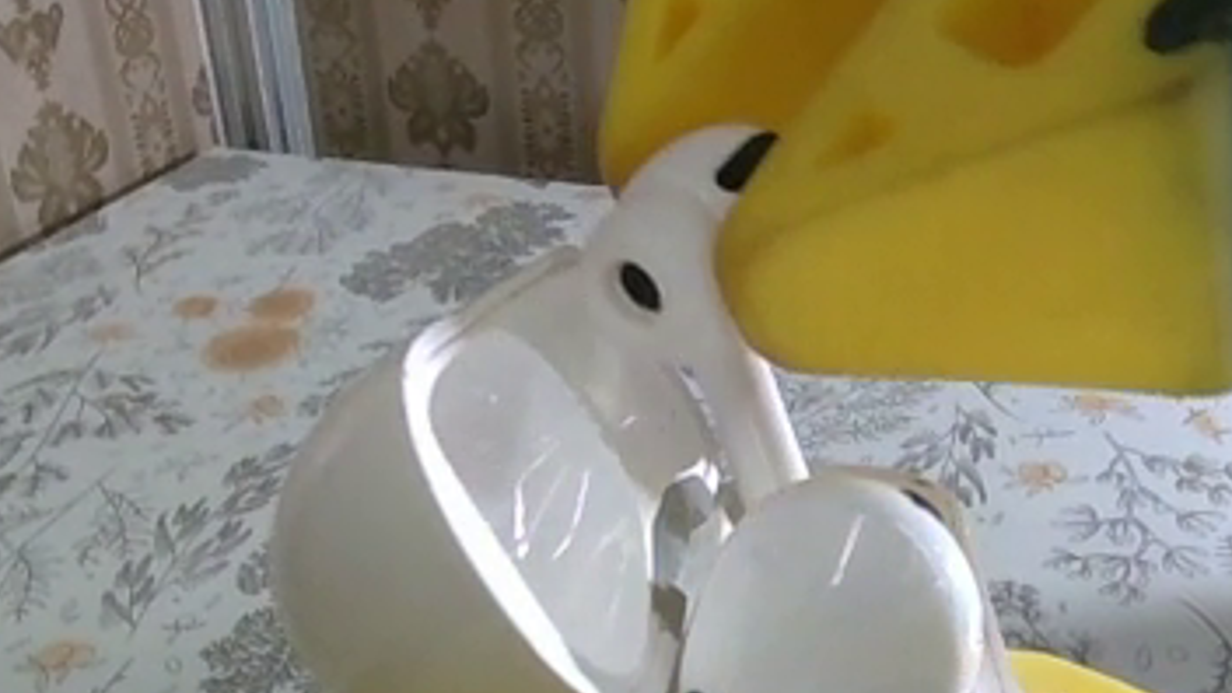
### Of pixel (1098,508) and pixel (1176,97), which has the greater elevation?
pixel (1176,97)

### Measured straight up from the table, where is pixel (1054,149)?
0.252 m

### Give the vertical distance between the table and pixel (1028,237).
0.244 m

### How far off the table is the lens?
0.281 m

